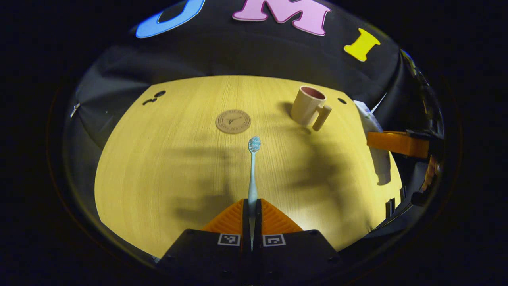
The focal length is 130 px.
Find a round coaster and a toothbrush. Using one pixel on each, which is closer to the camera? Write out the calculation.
Round coaster: at (233, 119), depth ≈ 32.1 cm
Toothbrush: at (253, 199), depth ≈ 13.4 cm
Comparison: 13.4 < 32.1
Closer to the camera: toothbrush
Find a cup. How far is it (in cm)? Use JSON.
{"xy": [309, 107], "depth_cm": 28.1}
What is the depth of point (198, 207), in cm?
18.3
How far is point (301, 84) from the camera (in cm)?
52.0
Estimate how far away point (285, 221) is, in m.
0.091
